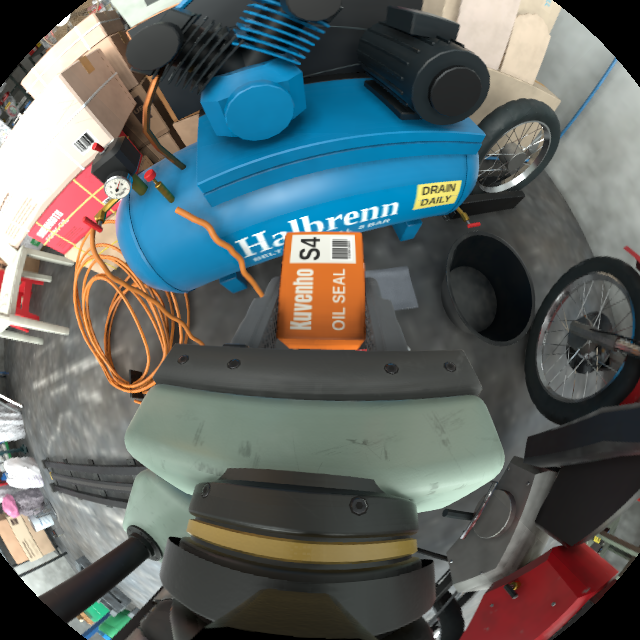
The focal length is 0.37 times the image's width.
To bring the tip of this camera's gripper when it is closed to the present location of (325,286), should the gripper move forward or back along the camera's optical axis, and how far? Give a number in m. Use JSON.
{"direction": "back", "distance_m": 0.028}

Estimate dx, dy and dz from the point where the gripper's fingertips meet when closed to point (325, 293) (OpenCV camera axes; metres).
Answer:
(0.000, 0.006, -0.029)

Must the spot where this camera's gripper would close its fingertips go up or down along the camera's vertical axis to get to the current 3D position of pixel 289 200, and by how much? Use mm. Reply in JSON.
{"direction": "up", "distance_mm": 214}

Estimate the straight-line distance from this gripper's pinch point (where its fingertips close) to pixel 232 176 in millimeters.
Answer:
325

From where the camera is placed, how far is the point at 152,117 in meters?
0.545

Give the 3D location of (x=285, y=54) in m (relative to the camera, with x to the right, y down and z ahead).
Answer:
(-0.057, -0.437, 0.212)

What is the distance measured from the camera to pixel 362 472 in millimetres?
44

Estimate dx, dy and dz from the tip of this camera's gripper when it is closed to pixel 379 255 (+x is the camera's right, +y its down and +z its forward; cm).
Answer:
(20.6, -20.6, 63.7)

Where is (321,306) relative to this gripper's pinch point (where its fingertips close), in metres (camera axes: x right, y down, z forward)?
(-0.002, 0.014, -0.031)

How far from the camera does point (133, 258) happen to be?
419mm

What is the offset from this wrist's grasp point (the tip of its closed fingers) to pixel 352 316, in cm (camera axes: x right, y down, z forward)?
(1.5, 1.9, -3.3)

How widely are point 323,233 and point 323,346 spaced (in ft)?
0.238

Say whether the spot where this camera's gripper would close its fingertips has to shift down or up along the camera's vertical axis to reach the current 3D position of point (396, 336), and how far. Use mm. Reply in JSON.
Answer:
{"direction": "down", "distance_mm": 28}

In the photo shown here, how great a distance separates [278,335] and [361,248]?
0.238ft

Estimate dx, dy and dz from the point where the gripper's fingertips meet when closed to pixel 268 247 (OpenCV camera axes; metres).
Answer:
(-0.119, -0.143, 0.351)

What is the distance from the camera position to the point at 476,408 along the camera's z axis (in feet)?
0.179

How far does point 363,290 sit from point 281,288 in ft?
0.155

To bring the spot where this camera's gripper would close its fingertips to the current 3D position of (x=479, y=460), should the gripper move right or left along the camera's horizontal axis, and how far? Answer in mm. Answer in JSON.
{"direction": "right", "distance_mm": 36}

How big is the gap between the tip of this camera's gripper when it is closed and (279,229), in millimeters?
363

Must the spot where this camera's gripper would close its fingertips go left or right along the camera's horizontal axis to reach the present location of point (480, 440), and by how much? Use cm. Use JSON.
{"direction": "right", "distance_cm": 3.9}
